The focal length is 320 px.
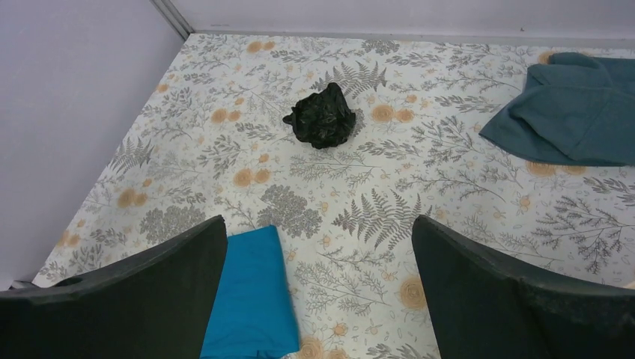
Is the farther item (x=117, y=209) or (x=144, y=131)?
(x=144, y=131)

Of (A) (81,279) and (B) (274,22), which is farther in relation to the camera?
(B) (274,22)

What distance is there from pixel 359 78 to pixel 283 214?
0.309 meters

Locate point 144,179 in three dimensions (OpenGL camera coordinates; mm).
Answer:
(-381, 7, -696)

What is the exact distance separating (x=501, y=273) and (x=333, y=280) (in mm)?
429

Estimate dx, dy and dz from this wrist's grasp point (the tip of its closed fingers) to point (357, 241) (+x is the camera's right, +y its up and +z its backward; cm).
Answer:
(5.8, -7.2, -35.5)

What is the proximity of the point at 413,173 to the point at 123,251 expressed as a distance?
56.9 cm

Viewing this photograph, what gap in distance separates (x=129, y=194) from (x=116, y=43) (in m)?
0.370

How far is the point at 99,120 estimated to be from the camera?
764 millimetres

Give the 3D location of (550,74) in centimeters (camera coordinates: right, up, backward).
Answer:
(34.1, 16.2, -47.6)

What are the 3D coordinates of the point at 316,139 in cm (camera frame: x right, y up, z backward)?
(-0.7, 7.1, -52.6)

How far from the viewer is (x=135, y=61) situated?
80.9 centimetres

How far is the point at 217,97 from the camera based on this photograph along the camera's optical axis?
0.739 m

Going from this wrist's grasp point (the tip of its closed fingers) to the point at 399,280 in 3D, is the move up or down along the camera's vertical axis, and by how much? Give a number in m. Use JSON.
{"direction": "down", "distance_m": 0.122}

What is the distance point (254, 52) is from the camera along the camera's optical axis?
0.769 metres

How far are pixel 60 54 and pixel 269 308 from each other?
0.676 m

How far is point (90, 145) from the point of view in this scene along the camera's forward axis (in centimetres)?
75.5

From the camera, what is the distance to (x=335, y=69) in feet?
2.201

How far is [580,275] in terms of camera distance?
0.402 metres

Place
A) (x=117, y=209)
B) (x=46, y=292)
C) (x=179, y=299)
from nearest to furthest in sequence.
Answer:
(x=46, y=292), (x=179, y=299), (x=117, y=209)

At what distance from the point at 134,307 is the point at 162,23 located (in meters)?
0.973

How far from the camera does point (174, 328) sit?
97 millimetres

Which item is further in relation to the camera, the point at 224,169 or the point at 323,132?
the point at 224,169

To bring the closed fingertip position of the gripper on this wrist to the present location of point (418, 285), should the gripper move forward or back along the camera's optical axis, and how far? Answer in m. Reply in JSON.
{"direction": "forward", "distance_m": 0.303}

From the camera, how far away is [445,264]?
11.0 centimetres

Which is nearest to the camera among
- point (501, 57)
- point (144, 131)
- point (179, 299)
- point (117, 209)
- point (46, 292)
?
point (46, 292)

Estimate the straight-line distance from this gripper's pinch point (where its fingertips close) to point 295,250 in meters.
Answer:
0.392
